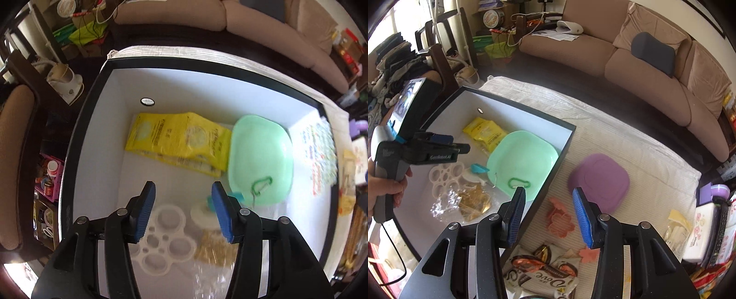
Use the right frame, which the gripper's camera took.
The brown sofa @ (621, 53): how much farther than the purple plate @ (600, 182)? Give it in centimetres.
It's 43.1 cm deeper.
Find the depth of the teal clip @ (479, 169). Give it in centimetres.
That's 25.3 cm.
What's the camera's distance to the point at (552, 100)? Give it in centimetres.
The point at (552, 100) sits about 39.5 cm away.
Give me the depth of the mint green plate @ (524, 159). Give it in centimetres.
I'd estimate 28.0 cm.
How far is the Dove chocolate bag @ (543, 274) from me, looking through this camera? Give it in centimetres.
Somewhere near 18.3 cm.
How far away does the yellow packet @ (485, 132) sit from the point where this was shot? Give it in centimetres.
Looks like 29.2 cm.
